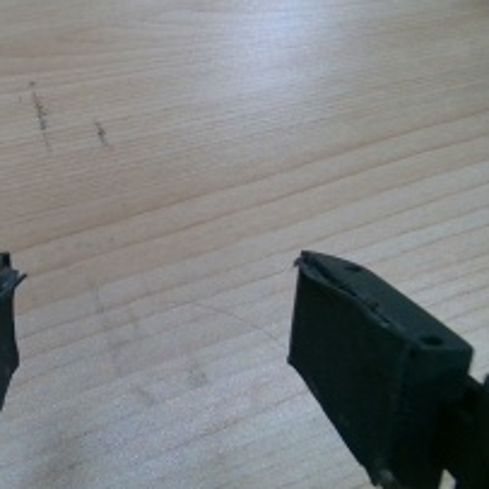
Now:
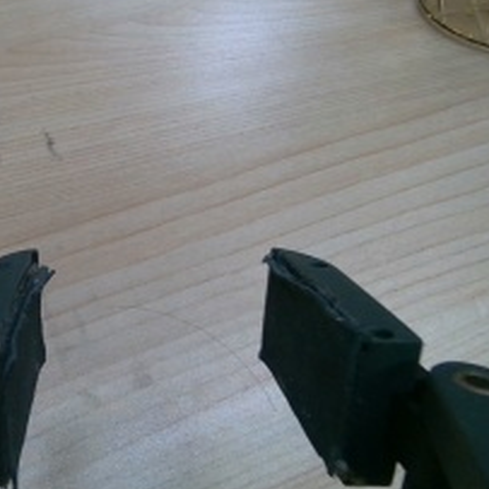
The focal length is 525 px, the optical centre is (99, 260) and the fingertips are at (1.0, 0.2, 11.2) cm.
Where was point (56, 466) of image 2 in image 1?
[104, 466]
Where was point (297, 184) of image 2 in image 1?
[360, 178]
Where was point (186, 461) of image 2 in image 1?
[243, 464]
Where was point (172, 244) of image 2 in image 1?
[229, 238]
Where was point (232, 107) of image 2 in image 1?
[290, 97]
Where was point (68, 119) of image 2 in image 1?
[119, 108]
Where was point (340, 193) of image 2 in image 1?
[407, 189]
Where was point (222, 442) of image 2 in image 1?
[282, 445]
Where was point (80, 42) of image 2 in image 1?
[131, 30]
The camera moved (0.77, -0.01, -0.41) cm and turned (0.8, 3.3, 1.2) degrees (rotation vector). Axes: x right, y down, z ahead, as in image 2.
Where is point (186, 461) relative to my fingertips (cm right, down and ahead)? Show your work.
In image 1: (243, 464)
Lens distortion: small
With the camera's turn undone = (243, 464) rotated by (-0.8, -3.3, -1.2) degrees = (216, 467)
Parallax in x = 216 - 186 = 30 px
Pixels from centre = 216 - 99 = 117 px
Depth = (focal length * move right - pixels from centre * move ahead) / parallax = (525 * 0.77 - 117 * (-0.41)) / 30 = (404.25 - (-47.97)) / 30 = 452.22 / 30 = 15.1 cm
Right of the camera = (x - centre x) * depth / focal length = (186 - 99) * 15.1 / 525 = 2.5 cm
Down from the camera = (y - centre y) * depth / focal length = (461 - 260) * 15.1 / 525 = 5.8 cm
From the fingertips = (right, down, depth) - fingertips = (2.5, 5.8, 15.1) - (1.0, 0.2, 11.2) = (1.5, 5.6, 3.9) cm
Between the fingers? no
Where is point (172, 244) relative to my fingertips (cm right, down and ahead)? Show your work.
In image 1: (229, 238)
Lens distortion: small
With the camera's turn undone = (229, 238) rotated by (-0.8, -3.3, -1.2) degrees = (197, 243)
Parallax in x = 197 - 172 = 25 px
Pixels from centre = 197 - 99 = 98 px
Depth = (focal length * move right - pixels from centre * move ahead) / parallax = (525 * 0.77 - 98 * (-0.41)) / 25 = (404.25 - (-40.18)) / 25 = 444.43 / 25 = 17.8 cm
Right of the camera = (x - centre x) * depth / focal length = (172 - 99) * 17.8 / 525 = 2.5 cm
Down from the camera = (y - centre y) * depth / focal length = (244 - 260) * 17.8 / 525 = -0.5 cm
From the fingertips = (right, down, depth) - fingertips = (2.5, -0.5, 17.8) - (1.0, 0.2, 11.2) = (1.5, -0.7, 6.6) cm
Between the fingers? no
